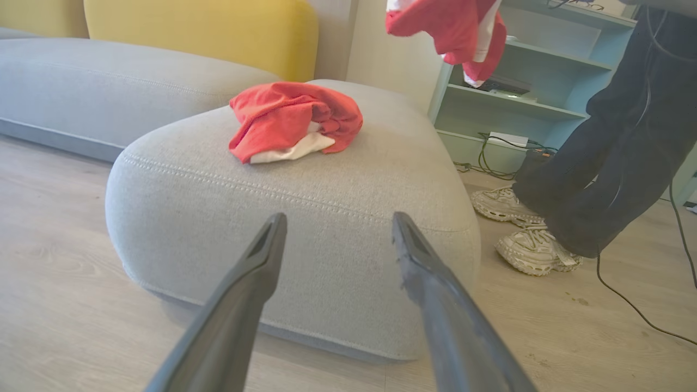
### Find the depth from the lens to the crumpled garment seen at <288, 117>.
It's 0.352 m away.

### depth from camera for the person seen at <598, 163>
Its depth is about 0.744 m.

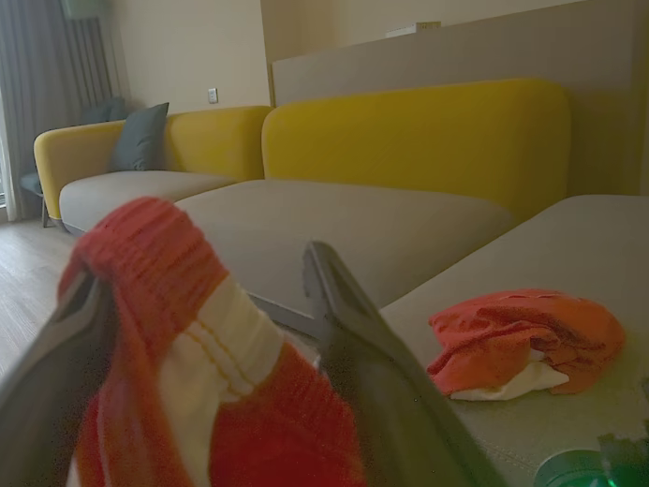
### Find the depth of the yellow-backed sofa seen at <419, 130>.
It's 1.567 m away.

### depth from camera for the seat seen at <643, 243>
Its depth is about 0.979 m.

